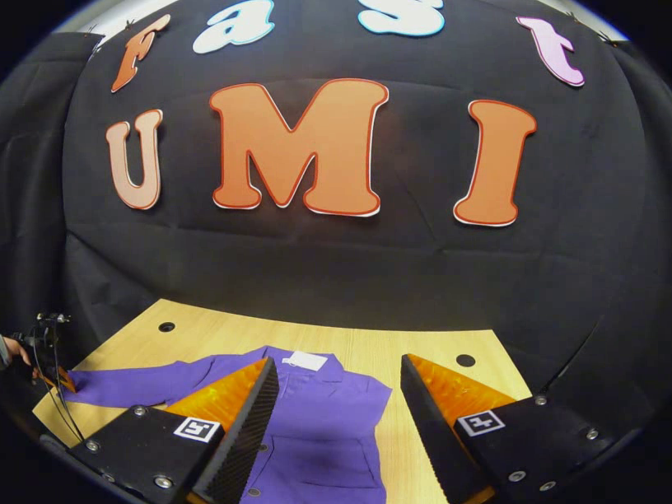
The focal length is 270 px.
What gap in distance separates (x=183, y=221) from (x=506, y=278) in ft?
2.703

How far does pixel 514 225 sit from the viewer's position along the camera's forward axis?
0.484 meters

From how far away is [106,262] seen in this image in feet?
2.281

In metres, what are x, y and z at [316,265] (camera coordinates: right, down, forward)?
(-0.044, 0.035, 0.605)

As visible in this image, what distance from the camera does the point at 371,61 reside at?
1.181 feet

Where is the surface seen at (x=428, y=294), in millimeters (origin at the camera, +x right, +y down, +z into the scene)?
(229, 119, 620)

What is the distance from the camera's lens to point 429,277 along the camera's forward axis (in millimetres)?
591

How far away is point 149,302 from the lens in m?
0.780

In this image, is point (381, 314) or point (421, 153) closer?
point (421, 153)

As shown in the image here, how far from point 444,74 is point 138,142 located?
723mm

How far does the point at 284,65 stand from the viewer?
14.99 inches

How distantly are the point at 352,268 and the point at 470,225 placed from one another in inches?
11.08

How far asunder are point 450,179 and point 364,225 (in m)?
0.200

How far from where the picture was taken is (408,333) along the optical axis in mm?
708

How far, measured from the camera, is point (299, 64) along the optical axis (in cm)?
37.8

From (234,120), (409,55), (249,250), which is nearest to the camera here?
(409,55)

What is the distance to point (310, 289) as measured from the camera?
2.143 ft

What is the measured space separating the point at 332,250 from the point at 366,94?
369 millimetres

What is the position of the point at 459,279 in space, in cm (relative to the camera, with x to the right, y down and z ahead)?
(29.4, 7.5, 58.3)

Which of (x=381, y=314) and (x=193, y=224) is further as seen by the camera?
(x=381, y=314)

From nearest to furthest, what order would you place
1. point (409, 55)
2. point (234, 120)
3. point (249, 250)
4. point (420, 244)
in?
point (409, 55) < point (234, 120) < point (420, 244) < point (249, 250)

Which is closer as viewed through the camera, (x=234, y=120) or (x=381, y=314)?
(x=234, y=120)

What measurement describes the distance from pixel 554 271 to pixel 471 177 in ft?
1.290
